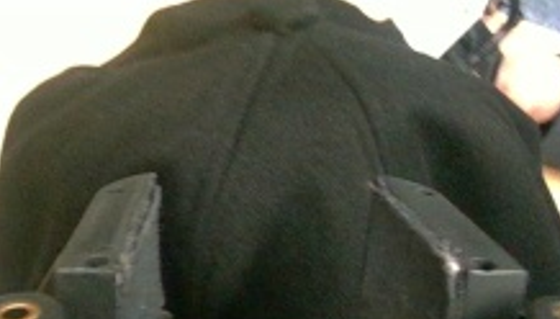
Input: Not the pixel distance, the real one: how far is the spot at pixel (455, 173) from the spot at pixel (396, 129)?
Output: 21mm
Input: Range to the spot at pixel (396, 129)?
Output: 157mm
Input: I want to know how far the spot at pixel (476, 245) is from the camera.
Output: 84mm
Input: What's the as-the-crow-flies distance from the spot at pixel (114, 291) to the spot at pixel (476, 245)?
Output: 52mm
